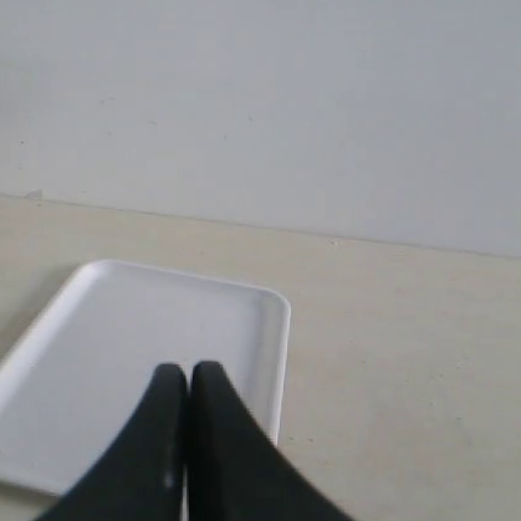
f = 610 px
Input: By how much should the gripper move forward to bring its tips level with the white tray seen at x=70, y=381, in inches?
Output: 10.8 in forward.
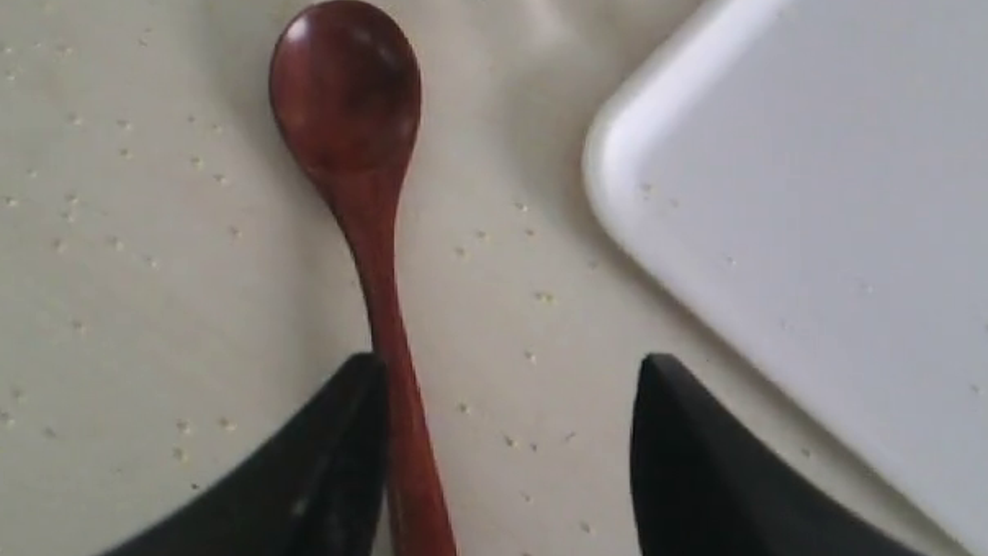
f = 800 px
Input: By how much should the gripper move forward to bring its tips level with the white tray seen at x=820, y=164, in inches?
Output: 5.4 in forward.
